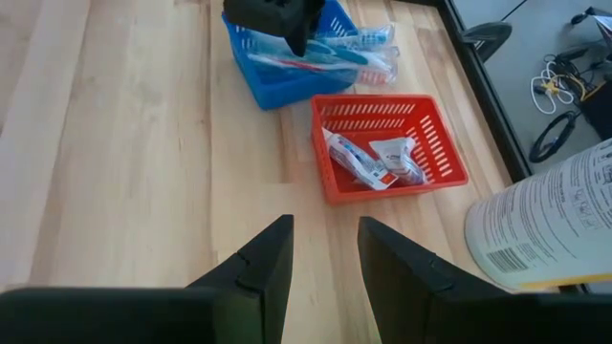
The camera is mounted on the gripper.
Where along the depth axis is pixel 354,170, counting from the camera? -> 32.1 cm
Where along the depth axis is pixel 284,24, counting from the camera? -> 25.2 cm
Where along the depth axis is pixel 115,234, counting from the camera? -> 27.1 cm
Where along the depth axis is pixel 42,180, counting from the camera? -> 27.4 cm
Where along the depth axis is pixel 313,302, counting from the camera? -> 29.1 cm
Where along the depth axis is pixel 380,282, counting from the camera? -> 8.6 cm
